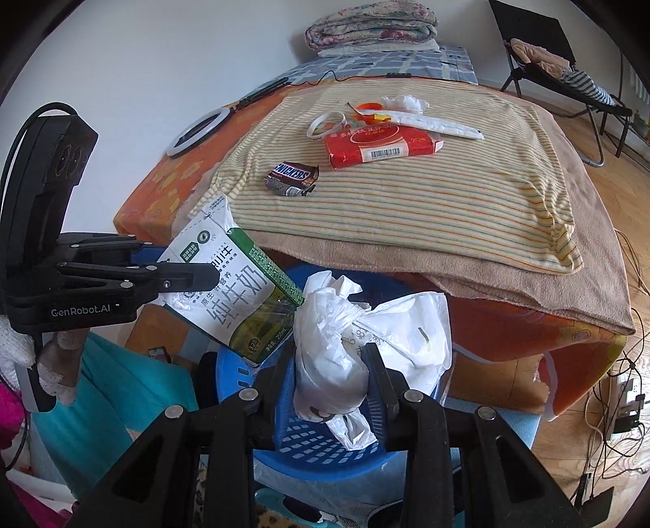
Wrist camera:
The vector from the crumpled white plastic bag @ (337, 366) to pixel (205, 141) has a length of 0.724 meters.
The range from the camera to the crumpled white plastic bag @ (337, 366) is 0.100 meters.
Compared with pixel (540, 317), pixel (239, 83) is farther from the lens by 0.674 meters.
